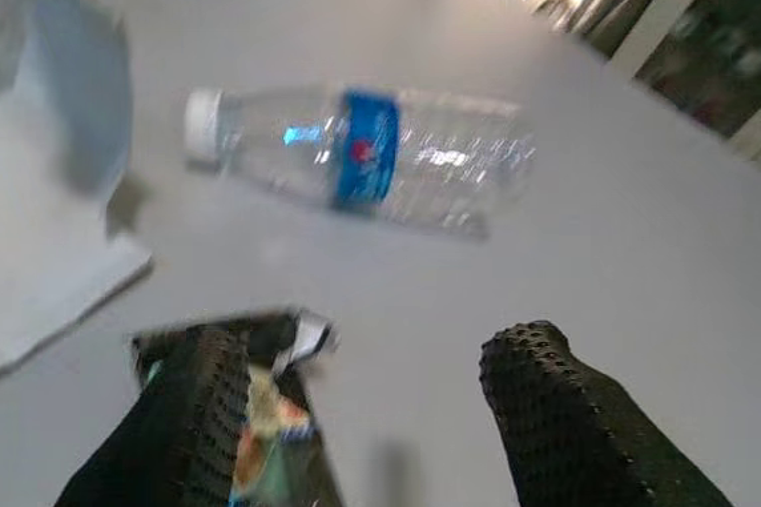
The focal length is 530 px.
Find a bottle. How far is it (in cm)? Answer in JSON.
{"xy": [417, 157], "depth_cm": 24.4}
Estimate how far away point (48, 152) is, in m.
0.202
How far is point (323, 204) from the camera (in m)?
0.253
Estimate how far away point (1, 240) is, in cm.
18.0
